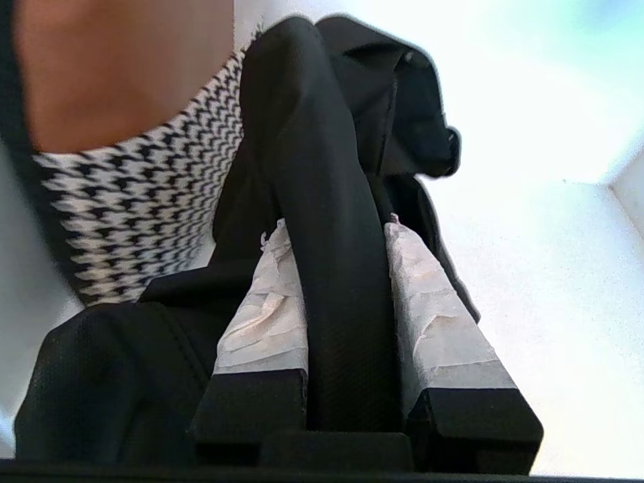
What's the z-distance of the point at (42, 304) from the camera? 36.3 cm
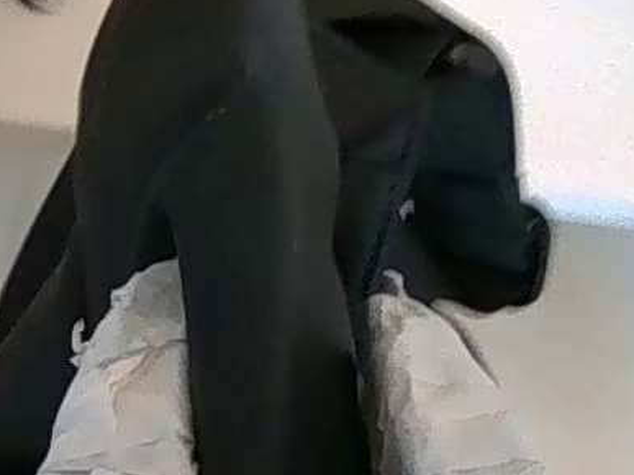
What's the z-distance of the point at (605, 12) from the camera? 61.6 cm
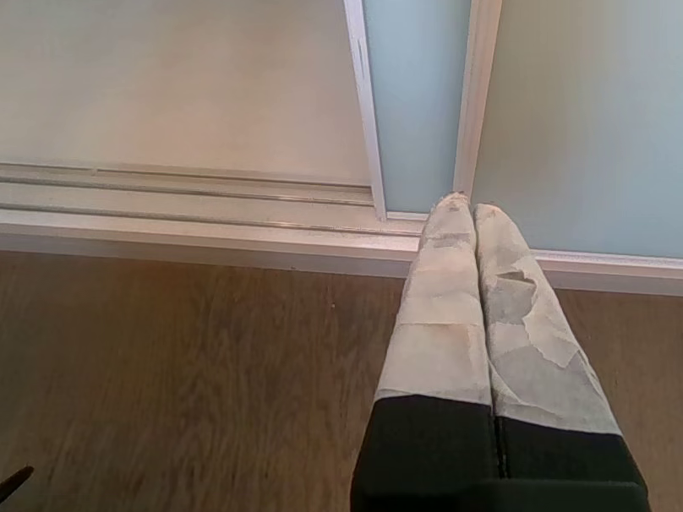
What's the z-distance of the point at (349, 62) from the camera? 80.5 cm
